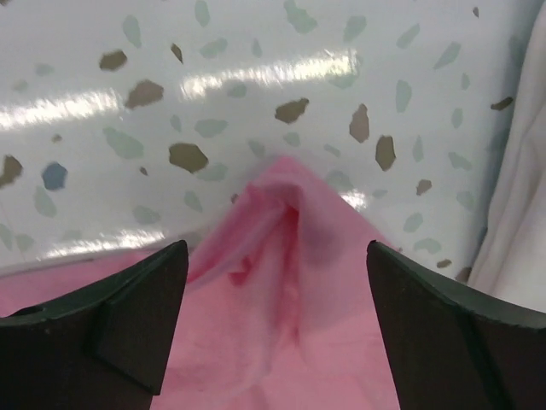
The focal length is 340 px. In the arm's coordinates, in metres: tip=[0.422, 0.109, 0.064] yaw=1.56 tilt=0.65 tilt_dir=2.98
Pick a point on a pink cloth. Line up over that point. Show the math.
Pink cloth: at (277, 329)
Going straight down, the gripper lands at: (269, 225)
Offset right in the picture: about 0.005 m
Offset up in the picture: about -0.070 m
Picture right, in the arm's axes = (cos(yaw), sin(yaw)) = (cos(1.56), sin(1.56)) = (0.011, 1.000)
Picture up, in the arm's axes = (-sin(yaw), cos(yaw)) = (-1.000, 0.011)
Move = offset right * picture right + offset up * picture up = 0.005 * (0.011, 1.000) + (-0.070) * (-1.000, 0.011) = (0.070, 0.004) m
Goal = tip + move = (0.422, 0.109) + (0.070, 0.004) = (0.492, 0.113) m
Length of the move = sqrt(0.070^2 + 0.004^2) = 0.070 m
Lined up to begin with (within 0.02 m)? 0.070 >= 0.02, so no
